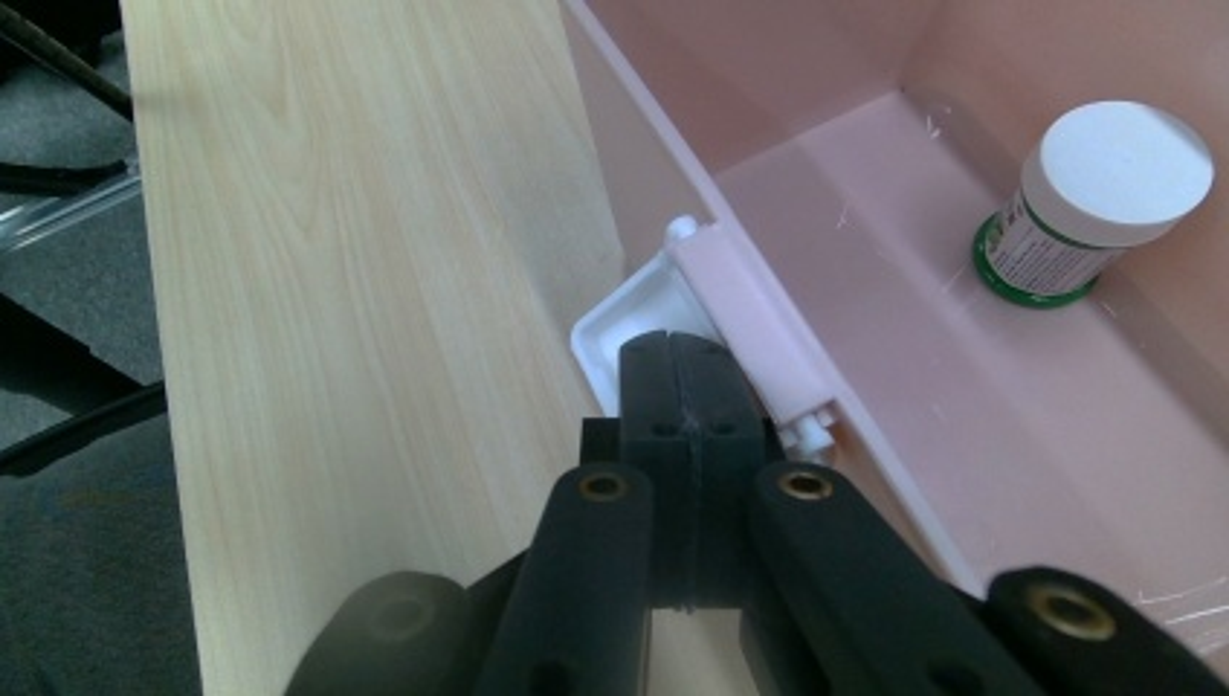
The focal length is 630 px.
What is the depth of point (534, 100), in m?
0.274
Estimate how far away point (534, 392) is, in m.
0.224
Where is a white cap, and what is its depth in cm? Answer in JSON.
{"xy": [1114, 178], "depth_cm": 16.3}
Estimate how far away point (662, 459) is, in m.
0.077
